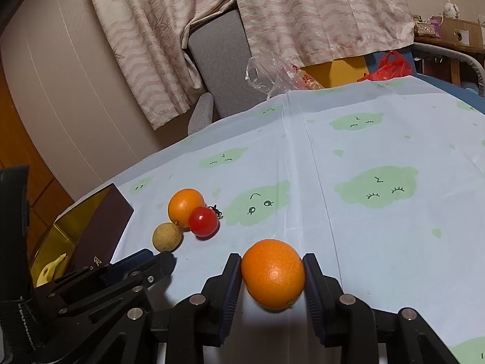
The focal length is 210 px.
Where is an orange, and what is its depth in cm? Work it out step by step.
Position in the image: (273, 270)
Edge pixels: (246, 285), (302, 262)
Size in pixels = √((302 - 246)² + (285 - 262)²) = 61 px
Physical size ≈ 3.2 cm
Depth = focal length × physical size / size in pixels = 210 × 3.2 / 61 = 11.0 cm
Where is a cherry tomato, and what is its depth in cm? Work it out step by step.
Position in the image: (202, 222)
Edge pixels: (203, 206), (203, 237)
Size in pixels = 237 - 206 = 31 px
Physical size ≈ 2.6 cm
Depth = focal length × physical size / size in pixels = 210 × 2.6 / 31 = 17.6 cm
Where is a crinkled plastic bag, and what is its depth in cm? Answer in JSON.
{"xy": [269, 74], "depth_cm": 59.2}
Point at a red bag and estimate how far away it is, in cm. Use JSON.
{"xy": [397, 68], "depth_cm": 52.4}
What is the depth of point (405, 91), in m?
0.27
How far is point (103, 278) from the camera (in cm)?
12.0
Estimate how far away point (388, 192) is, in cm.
14.7
